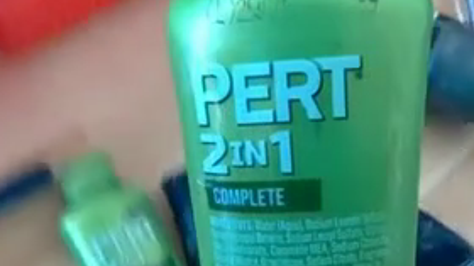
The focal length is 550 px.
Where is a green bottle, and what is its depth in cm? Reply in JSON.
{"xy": [302, 31], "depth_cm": 6.7}
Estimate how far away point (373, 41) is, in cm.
6.9
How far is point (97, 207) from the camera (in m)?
0.215
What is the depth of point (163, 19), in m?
0.271
